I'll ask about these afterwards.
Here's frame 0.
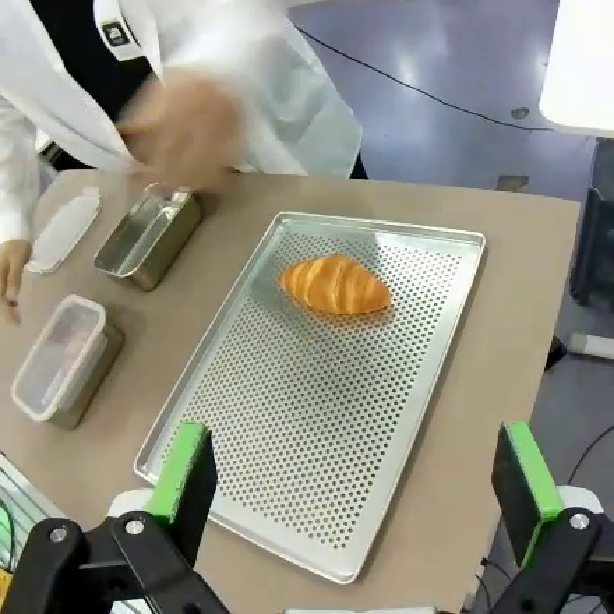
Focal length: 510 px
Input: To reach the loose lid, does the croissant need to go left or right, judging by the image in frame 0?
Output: Left
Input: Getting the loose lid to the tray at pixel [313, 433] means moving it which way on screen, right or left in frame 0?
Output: Right
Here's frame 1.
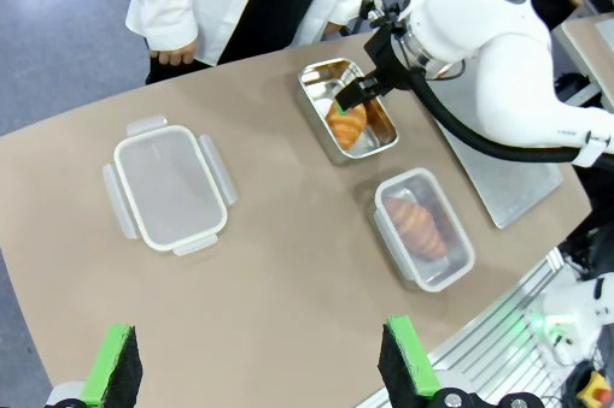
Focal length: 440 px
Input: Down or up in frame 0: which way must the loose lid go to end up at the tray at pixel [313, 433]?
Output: Down
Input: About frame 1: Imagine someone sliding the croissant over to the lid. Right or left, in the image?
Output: Left
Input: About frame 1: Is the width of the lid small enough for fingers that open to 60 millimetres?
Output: No
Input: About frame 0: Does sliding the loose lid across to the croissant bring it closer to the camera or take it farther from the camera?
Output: Closer
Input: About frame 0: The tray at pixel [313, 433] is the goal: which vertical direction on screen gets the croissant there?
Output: Down
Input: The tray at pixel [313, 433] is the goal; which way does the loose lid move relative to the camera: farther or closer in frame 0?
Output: Closer
